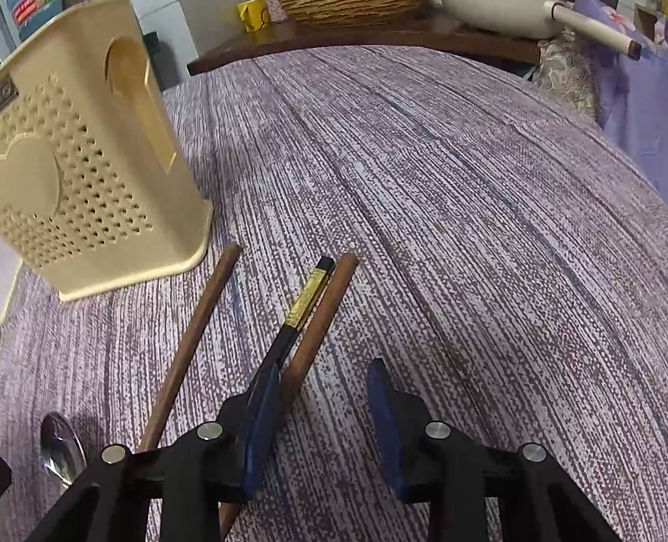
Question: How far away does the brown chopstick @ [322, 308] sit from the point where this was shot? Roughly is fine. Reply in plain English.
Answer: The brown chopstick @ [322, 308] is at a depth of 6 in.

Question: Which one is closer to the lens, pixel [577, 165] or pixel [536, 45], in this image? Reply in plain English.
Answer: Between pixel [577, 165] and pixel [536, 45], the one closer to the camera is pixel [577, 165].

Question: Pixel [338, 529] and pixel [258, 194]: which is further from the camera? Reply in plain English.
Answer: Comparing pixel [258, 194] and pixel [338, 529], the more distant object is pixel [258, 194].

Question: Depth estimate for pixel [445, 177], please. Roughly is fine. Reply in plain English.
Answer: The distance from the camera to pixel [445, 177] comes out to 8 in.

